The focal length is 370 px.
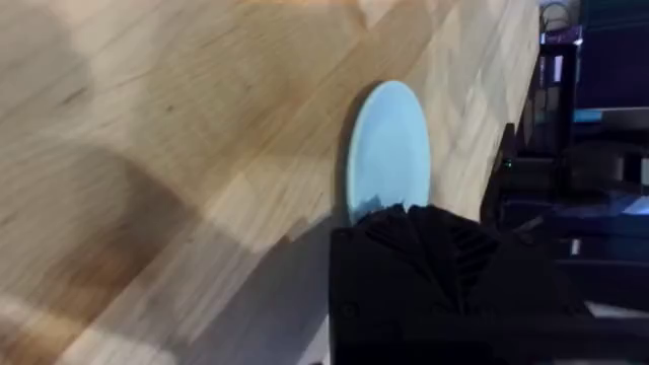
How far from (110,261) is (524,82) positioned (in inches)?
30.34

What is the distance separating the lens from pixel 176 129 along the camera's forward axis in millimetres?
114

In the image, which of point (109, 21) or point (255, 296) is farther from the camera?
point (255, 296)

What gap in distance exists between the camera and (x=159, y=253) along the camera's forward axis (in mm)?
112

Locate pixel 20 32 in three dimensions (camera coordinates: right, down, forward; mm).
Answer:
(-67, -34, 82)

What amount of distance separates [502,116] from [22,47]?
56.9 cm

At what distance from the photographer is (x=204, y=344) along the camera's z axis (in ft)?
0.417

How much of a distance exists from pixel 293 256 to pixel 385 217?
4.8cm

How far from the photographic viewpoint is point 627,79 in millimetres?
1961

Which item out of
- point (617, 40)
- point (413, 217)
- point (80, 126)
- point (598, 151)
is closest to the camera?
point (80, 126)

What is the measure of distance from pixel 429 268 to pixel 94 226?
117 millimetres

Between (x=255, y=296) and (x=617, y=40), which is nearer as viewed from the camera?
(x=255, y=296)

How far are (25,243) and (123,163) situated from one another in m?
0.029

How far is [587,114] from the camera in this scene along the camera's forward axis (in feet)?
6.916

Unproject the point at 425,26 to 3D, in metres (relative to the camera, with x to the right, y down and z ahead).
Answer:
(0.078, -0.119, 0.276)

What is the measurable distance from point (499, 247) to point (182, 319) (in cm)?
12.8

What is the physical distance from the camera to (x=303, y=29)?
6.37 inches

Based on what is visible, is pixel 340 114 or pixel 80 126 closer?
pixel 80 126

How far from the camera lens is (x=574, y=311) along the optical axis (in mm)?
127

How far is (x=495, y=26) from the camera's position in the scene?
0.468m

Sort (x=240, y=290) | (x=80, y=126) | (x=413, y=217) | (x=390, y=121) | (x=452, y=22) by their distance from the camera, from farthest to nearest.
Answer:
(x=452, y=22)
(x=390, y=121)
(x=413, y=217)
(x=240, y=290)
(x=80, y=126)

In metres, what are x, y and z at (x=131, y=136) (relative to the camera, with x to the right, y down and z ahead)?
(-0.053, -0.014, 0.103)

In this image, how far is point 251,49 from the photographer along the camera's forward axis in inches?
5.43
